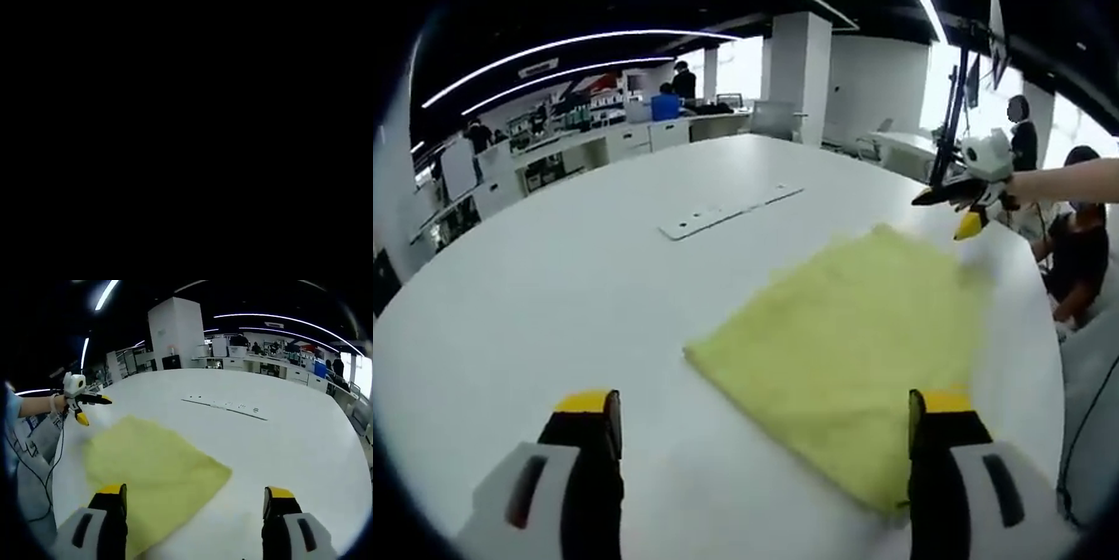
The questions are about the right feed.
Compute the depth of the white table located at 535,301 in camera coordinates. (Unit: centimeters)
24.9 cm from the camera.
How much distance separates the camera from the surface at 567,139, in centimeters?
Roughly 186.4 cm.
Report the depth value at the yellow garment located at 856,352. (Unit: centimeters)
The depth is 20.5 cm.
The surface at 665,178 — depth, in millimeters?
It's 549 mm away.
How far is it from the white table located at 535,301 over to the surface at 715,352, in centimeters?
I get 23.9 cm.
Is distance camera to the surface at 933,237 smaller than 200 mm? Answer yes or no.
no
